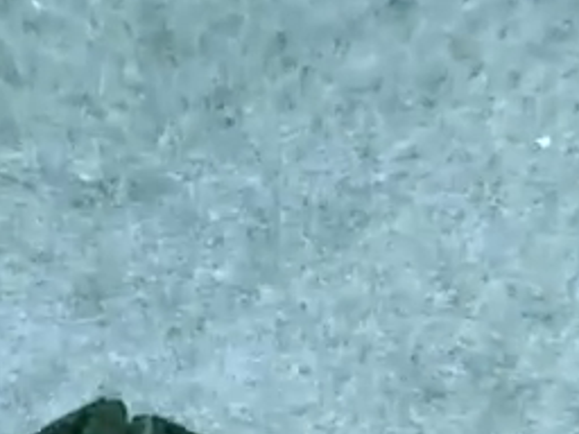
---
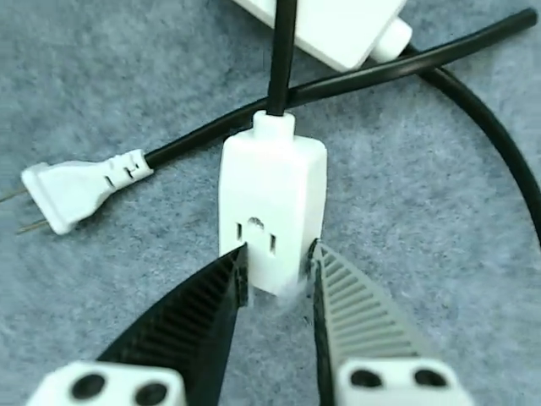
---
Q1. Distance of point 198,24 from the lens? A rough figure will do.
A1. 4 inches.

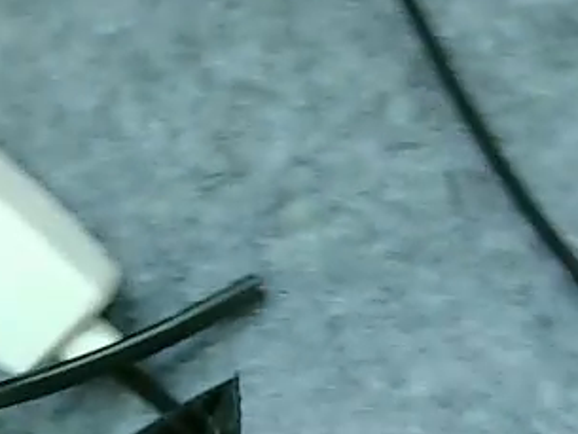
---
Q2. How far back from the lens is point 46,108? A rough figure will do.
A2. 7 inches.

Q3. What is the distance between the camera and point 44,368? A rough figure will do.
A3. 7 inches.

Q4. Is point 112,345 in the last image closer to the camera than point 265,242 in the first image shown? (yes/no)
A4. Yes.

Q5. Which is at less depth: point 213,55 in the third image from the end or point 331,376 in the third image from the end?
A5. Point 213,55 in the third image from the end.

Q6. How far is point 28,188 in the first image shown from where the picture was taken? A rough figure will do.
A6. 7 inches.

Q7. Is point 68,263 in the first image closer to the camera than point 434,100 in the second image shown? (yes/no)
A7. No.

